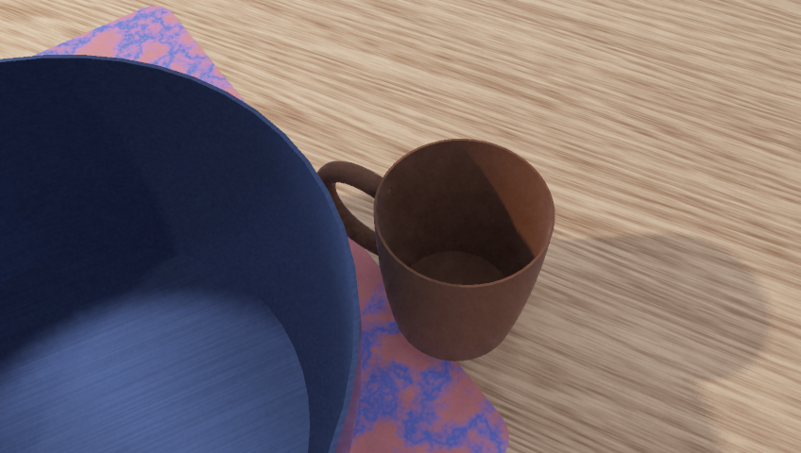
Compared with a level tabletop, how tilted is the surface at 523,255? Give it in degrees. 84 deg.
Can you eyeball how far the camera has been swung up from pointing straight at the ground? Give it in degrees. 34 deg.
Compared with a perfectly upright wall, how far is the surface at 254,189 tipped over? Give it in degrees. 12 deg.
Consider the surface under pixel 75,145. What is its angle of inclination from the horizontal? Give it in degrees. 78 deg.
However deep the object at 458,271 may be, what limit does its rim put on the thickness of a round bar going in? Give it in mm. 72 mm.
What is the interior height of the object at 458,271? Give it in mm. 81 mm.
